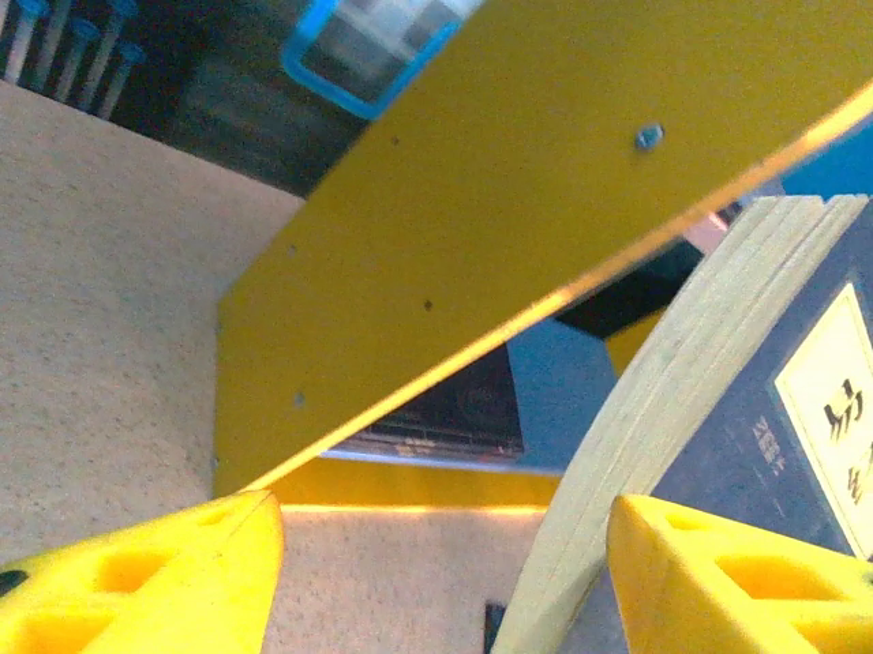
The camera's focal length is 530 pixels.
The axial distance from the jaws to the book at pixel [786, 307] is 24 mm.
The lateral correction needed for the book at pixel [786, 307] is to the right.
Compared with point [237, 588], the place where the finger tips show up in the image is higher.
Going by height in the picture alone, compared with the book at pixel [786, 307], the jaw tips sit lower.
